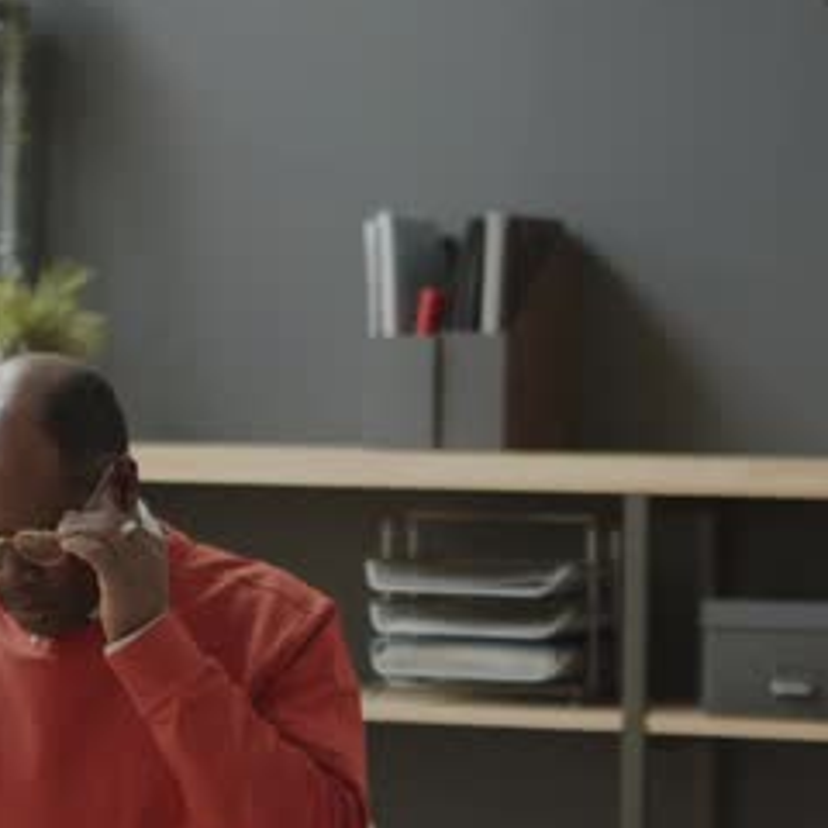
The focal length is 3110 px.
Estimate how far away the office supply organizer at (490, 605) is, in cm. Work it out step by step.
Endpoints: (367, 605), (617, 605)
True span ≈ 35.9 cm
Apparent span = 617 − 367 = 250 px
Depth = focal length × true span ÷ apparent span = 3110 × 35.9 ÷ 250 = 446.6 cm
